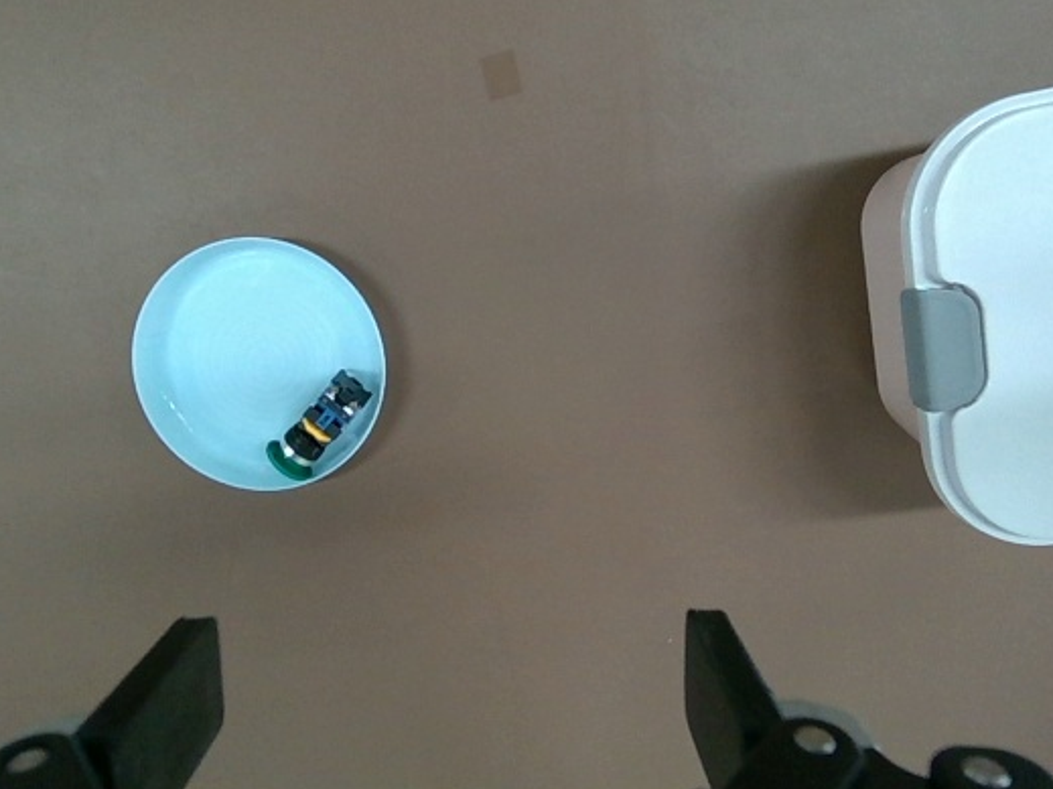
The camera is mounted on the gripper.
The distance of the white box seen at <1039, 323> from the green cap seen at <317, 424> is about 17.1 inches.
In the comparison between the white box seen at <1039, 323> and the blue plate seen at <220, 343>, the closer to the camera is the white box.
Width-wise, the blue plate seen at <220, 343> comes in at 7.4 inches.
